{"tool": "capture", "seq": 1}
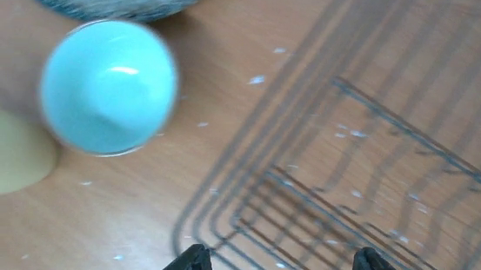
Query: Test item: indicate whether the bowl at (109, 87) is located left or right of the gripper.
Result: Left.
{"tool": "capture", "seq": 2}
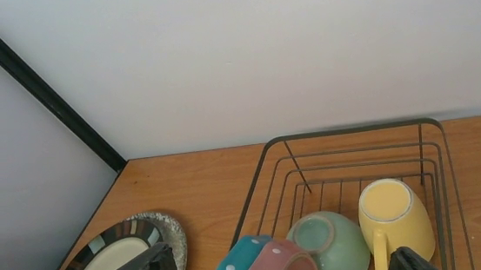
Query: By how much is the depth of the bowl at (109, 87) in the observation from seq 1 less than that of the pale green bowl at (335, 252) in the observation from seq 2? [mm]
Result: 79 mm.
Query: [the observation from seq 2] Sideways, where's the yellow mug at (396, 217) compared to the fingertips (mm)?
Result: 117 mm to the right.
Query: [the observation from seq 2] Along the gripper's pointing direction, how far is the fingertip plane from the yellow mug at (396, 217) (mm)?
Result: 205 mm.
